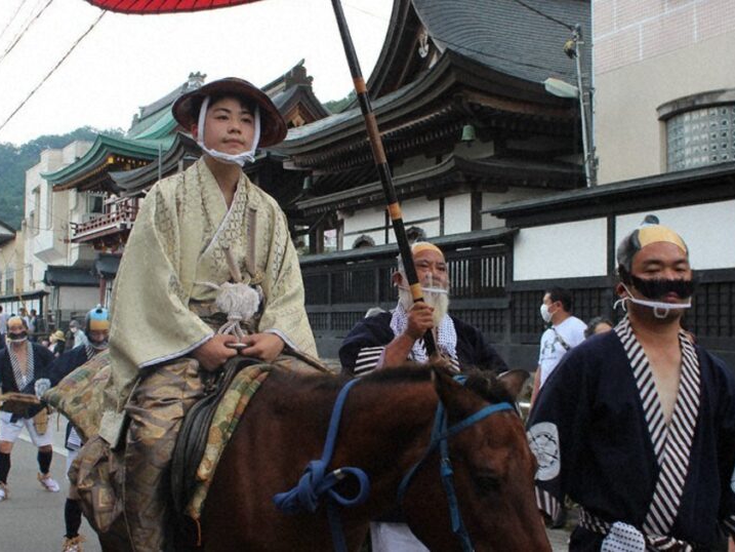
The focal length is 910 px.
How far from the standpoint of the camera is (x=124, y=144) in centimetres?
3268

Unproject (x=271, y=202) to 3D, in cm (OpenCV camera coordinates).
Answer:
(-42, -32, 401)

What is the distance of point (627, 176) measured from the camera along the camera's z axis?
45.6 ft

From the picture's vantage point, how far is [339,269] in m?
18.6

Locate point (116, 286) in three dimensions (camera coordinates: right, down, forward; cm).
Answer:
(-102, 4, 367)

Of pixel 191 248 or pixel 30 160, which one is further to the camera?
pixel 30 160

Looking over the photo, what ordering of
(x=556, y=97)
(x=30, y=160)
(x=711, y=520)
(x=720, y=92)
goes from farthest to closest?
(x=30, y=160) → (x=556, y=97) → (x=720, y=92) → (x=711, y=520)

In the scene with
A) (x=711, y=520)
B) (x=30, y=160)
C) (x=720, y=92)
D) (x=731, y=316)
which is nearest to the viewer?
(x=711, y=520)

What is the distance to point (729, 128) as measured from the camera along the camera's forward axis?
1264 cm

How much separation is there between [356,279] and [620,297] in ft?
48.6

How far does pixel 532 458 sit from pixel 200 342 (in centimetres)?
140

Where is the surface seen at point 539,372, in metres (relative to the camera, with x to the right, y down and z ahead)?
(1.65, 0.93, 8.82)

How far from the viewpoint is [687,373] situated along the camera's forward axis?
119 inches

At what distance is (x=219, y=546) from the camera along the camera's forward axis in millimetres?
3108

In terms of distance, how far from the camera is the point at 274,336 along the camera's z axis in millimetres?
3643

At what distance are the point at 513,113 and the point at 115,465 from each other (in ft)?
43.2

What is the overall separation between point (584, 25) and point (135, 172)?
51.6ft

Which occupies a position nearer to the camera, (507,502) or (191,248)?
(507,502)

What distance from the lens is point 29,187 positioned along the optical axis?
163ft

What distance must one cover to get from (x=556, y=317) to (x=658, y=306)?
5969 millimetres

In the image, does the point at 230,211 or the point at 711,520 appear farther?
the point at 230,211

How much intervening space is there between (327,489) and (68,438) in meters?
5.80

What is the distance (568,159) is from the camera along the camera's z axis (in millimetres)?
17016
